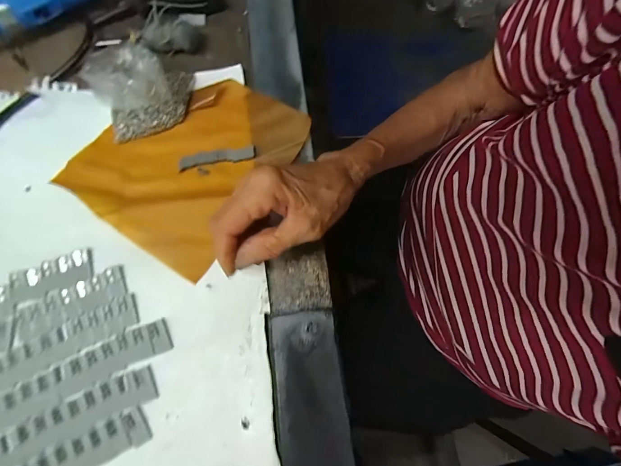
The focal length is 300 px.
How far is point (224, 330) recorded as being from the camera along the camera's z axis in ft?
0.852

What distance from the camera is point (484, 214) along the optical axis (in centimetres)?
24.6

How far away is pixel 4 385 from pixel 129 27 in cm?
36.7

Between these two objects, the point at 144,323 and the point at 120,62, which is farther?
the point at 120,62

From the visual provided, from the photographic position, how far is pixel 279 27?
34.0cm

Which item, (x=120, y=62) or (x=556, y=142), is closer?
(x=556, y=142)

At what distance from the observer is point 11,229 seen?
0.279 meters

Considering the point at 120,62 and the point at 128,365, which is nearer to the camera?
the point at 128,365

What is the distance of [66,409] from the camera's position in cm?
24.0

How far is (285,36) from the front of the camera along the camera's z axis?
33.5 cm

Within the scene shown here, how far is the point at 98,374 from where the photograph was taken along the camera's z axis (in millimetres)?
248

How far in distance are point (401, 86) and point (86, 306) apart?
3.593 ft

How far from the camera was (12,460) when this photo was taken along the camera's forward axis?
23.1 centimetres

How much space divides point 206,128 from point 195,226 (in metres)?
0.110

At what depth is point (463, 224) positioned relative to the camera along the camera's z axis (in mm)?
263

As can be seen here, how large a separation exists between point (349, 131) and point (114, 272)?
3.407ft

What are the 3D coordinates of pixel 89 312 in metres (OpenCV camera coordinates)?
(-0.193, 0.069, 0.259)

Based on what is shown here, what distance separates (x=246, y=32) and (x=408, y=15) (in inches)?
50.41

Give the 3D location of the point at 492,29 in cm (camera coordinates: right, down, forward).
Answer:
(68.2, -76.2, 111.0)

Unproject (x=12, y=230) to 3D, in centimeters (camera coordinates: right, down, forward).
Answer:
(-28.0, -0.2, 27.8)

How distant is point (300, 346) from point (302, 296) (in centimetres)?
4.3

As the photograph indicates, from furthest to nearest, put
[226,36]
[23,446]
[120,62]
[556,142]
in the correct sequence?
[226,36] → [120,62] → [23,446] → [556,142]

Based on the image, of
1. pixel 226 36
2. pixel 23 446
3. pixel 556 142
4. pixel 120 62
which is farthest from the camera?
pixel 226 36
